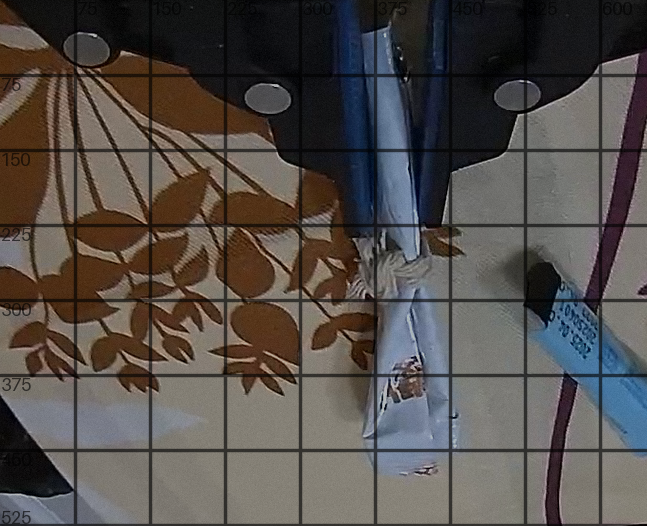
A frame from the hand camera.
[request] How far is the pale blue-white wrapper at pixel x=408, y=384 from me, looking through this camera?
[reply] Somewhere near 131 mm.
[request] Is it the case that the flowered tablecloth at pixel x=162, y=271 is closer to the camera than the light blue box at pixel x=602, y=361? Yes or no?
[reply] No
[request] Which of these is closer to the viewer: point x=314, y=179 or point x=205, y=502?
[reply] Point x=314, y=179 is closer to the camera.
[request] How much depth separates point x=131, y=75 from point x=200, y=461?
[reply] By about 62 mm.
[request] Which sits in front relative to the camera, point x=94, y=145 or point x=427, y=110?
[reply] That's point x=427, y=110.
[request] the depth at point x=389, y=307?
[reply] 125 mm, roughly.
